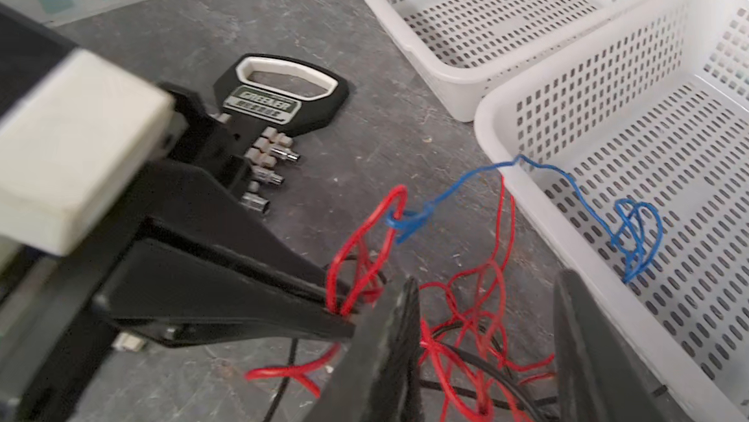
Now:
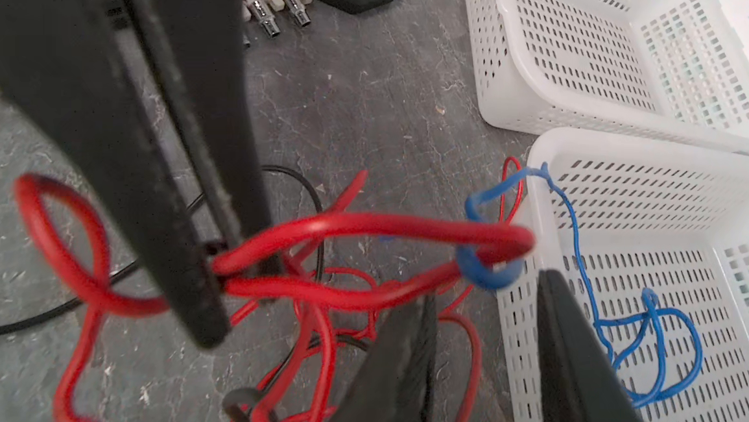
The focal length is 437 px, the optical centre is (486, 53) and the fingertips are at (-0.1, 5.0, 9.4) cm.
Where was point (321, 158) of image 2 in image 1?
[362, 235]
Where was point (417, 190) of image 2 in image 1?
[442, 204]
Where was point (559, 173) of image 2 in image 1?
[512, 122]
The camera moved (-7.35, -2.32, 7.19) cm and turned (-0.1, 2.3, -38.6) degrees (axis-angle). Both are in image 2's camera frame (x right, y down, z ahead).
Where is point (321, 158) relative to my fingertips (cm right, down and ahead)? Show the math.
Match in image 1: (362, 235)
Lens distortion: small, but non-square pixels can throw off triangulation
Depth: about 28.2 cm
Right of the camera: about -10.6 cm
Down from the camera: about 6.3 cm
Offset = (right, down, depth) - fingertips = (-10.6, 6.3, 28.2) - (-0.1, 5.0, 9.4) = (-10.5, 1.3, 18.8) cm
Between the fingers? no
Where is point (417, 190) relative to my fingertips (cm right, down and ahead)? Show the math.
Match in image 1: (442, 204)
Lens distortion: small, but non-square pixels can throw off triangulation
Depth: about 30.8 cm
Right of the camera: about -4.8 cm
Down from the camera: about 9.0 cm
Offset = (right, down, depth) - fingertips = (-4.8, 9.0, 30.8) - (-0.1, 5.0, 9.4) = (-4.7, 4.0, 21.4) cm
Between the fingers? no
